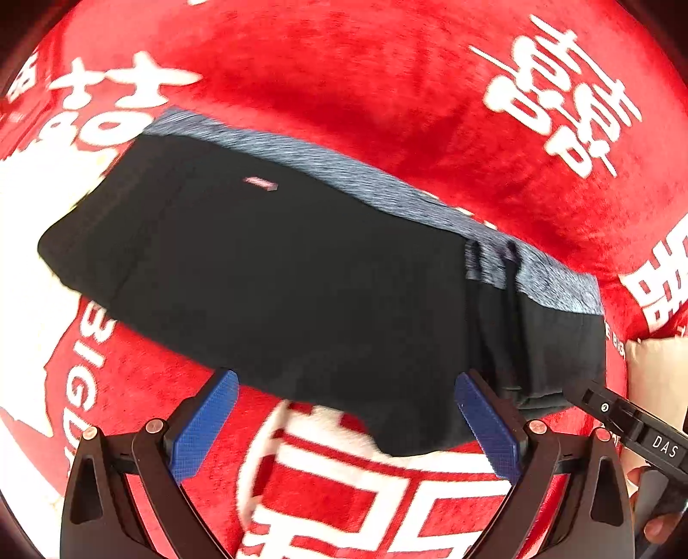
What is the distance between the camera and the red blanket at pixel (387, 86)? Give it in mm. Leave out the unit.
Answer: 181
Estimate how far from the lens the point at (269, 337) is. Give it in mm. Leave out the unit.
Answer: 165
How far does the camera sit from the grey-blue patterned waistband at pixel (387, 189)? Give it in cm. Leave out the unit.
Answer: 21.6
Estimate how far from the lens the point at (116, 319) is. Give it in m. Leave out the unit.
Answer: 0.127
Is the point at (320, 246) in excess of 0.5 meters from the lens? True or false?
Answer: false
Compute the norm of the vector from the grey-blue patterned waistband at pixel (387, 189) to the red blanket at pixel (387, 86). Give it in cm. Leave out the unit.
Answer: 10.0
